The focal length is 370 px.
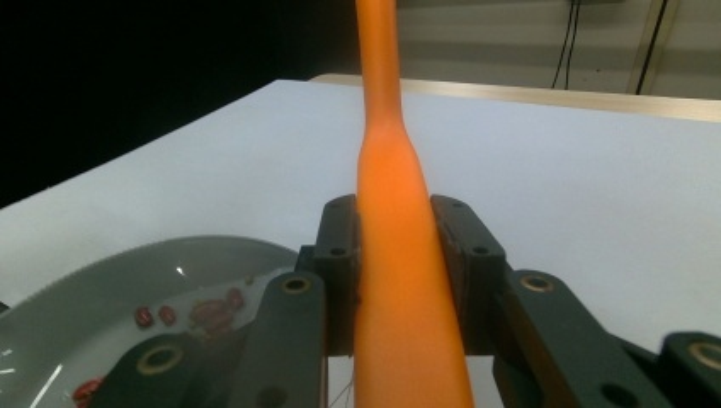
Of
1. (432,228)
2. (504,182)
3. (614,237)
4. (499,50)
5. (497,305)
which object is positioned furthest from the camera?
(499,50)

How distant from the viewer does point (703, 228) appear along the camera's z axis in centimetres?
20.6

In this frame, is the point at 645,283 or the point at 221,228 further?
the point at 221,228

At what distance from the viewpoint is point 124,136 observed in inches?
30.26

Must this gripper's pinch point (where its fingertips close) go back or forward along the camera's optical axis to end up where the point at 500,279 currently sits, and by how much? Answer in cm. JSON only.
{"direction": "back", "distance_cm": 3.7}

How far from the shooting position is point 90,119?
0.72m

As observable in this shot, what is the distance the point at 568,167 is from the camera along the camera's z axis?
27.2 centimetres

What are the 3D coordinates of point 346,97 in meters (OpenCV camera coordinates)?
(-0.017, -0.133, 0.467)

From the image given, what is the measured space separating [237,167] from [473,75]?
1261mm

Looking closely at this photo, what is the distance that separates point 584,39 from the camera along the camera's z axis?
3.860ft

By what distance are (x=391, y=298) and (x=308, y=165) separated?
266 mm

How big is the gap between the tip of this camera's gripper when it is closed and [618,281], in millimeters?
146

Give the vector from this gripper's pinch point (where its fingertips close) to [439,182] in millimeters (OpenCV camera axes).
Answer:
(52, -22, 169)

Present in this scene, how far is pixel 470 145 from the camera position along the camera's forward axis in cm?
32.1

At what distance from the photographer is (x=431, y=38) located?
1.40m

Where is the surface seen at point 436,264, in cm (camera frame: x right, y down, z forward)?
(1.8, 1.4, 8.7)

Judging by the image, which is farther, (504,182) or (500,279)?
(504,182)

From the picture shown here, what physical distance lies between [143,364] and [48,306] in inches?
7.79

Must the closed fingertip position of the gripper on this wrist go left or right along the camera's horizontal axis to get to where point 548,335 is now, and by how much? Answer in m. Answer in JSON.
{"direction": "right", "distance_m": 0.020}

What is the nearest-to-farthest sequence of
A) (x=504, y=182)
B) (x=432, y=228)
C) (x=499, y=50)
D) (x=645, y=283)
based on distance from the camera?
(x=432, y=228)
(x=645, y=283)
(x=504, y=182)
(x=499, y=50)

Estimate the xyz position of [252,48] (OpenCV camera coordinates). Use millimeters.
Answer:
(-291, -419, 997)

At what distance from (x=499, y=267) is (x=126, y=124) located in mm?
883

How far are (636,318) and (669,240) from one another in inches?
2.53

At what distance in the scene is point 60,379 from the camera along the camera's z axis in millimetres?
187

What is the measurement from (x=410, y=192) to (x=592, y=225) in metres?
0.17

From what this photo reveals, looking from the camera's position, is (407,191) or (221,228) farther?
(221,228)

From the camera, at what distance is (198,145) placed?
1.354 ft
